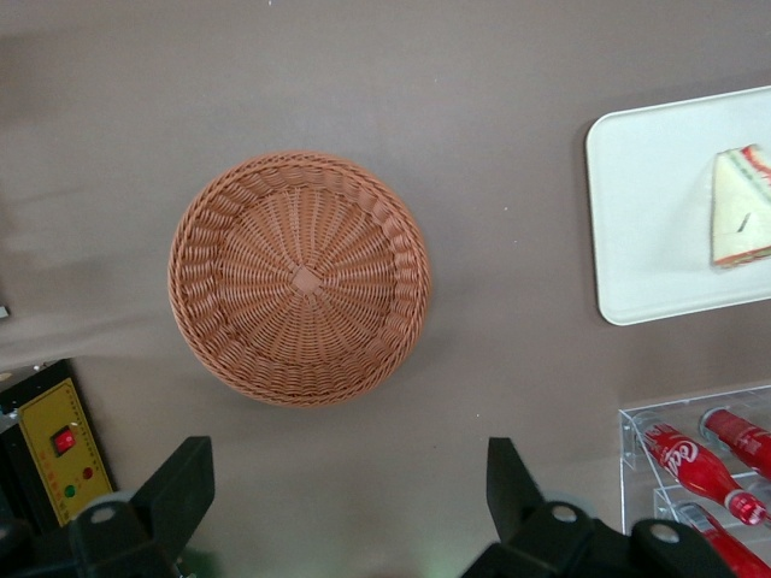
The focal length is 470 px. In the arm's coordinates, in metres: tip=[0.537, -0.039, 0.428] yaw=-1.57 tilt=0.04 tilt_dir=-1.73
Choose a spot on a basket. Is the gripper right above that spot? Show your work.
Basket: pixel (301, 276)
Spot straight below the gripper: (362, 280)
Offset right in the picture ≈ -0.074 m
Offset up in the picture ≈ 0.007 m
Picture right, in the arm's axes = (cos(yaw), sin(yaw)) = (cos(-1.57), sin(-1.57)) = (0.001, -1.000)
Picture up, in the arm's axes = (-sin(yaw), cos(yaw)) = (1.000, 0.001)
Move = offset right · picture right + offset up · picture up = -0.074 · (0.001, -1.000) + 0.007 · (1.000, 0.001) = (0.007, 0.074) m
Target = tip + move = (0.537, -0.039) + (0.007, 0.074) = (0.544, 0.035) m
Length of the move = √(0.007² + 0.074²) = 0.074 m
Lined up (within 0.02 m)? 0.074 ≥ 0.02, so no
